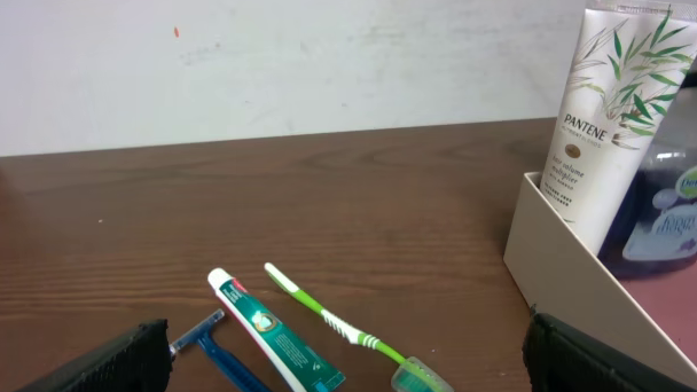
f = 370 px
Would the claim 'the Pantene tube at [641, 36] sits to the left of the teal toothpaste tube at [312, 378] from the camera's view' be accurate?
no

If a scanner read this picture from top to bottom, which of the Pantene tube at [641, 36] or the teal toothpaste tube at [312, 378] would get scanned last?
the teal toothpaste tube

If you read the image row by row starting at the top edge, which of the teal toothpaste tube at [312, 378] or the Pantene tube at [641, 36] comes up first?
the Pantene tube

